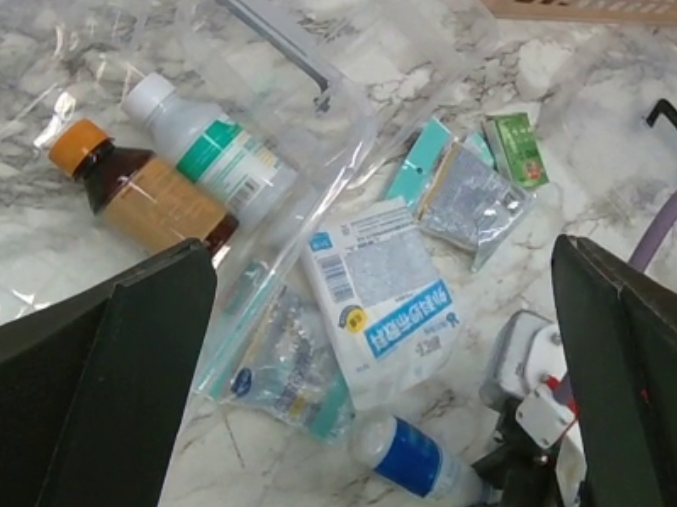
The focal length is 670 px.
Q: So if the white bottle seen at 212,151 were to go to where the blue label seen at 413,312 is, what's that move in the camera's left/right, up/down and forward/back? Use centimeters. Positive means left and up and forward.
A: (-10.8, -9.8, 4.9)
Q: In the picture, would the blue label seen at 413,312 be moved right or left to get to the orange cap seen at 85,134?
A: left
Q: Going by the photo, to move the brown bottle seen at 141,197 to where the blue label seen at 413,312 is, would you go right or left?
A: right
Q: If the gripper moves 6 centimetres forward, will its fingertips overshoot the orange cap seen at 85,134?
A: Nope.
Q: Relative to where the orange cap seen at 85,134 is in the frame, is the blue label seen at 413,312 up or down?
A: down
